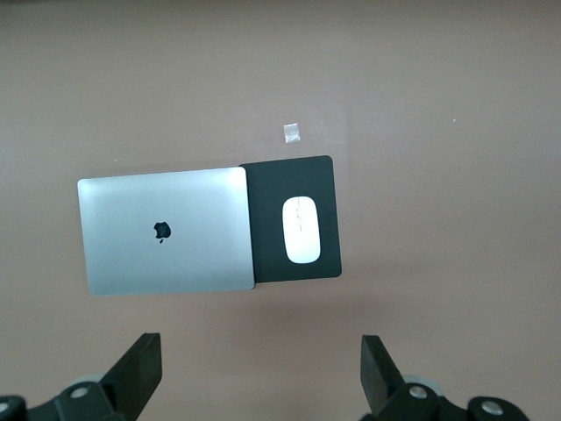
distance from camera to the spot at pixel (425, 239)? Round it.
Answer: about 22 inches
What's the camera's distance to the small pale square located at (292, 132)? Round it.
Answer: about 22 inches
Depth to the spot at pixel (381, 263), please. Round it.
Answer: about 23 inches
